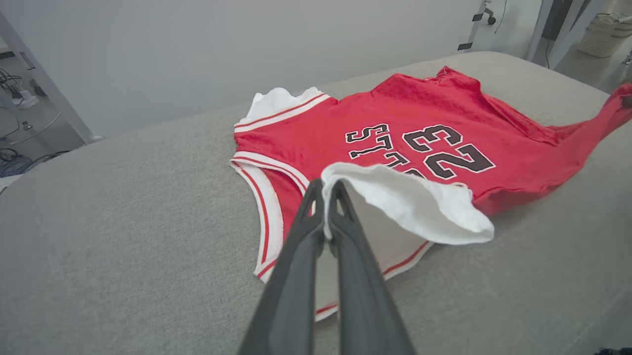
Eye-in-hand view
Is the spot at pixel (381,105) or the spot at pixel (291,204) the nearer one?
spot at pixel (291,204)
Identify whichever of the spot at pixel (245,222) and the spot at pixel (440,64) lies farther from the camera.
spot at pixel (440,64)
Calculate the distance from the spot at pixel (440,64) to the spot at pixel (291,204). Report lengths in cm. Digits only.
49.6
